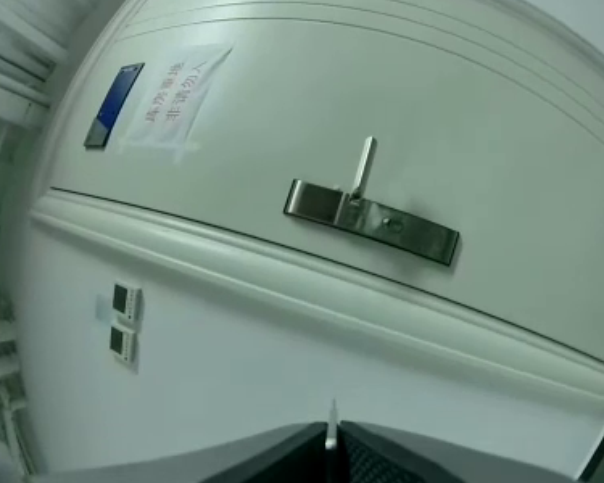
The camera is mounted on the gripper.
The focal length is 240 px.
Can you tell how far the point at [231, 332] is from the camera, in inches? 18.5 in from the camera.
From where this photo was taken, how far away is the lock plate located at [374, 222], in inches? Approximately 17.1 in.
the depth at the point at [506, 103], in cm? Roughly 42.8 cm.
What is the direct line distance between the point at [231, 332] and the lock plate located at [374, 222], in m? 0.354 m or so.
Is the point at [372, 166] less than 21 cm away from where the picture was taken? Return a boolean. False
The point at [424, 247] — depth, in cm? Its depth is about 41.4 cm.
